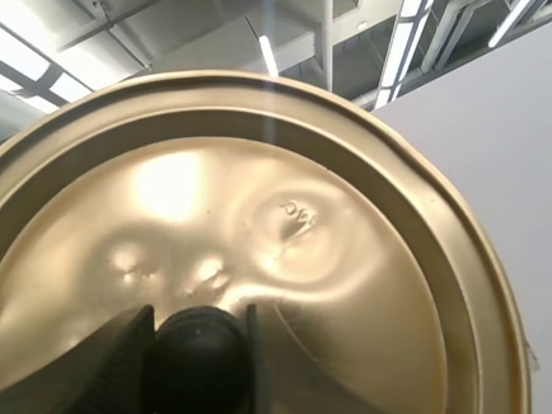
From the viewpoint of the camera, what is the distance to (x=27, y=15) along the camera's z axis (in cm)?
183.7

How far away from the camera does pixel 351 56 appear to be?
3624mm

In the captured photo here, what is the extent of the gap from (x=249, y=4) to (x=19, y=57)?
128.8cm

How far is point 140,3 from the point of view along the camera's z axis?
199.6cm

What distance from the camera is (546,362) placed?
0.427 meters

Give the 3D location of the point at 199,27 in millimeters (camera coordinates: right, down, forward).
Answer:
(-355, -829, 2251)

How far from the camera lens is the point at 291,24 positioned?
2565 mm

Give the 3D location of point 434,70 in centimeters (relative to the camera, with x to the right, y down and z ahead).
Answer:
(121.2, -105.1, 383.1)

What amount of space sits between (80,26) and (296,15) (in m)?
1.079

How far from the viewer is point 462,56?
379.3 centimetres

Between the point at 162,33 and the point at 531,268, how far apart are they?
6.807 feet

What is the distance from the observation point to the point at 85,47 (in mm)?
2087

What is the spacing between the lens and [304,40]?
9.012 ft

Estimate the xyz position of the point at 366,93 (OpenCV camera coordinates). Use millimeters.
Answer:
(636, -801, 3500)

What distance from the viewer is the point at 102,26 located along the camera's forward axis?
79.77 inches
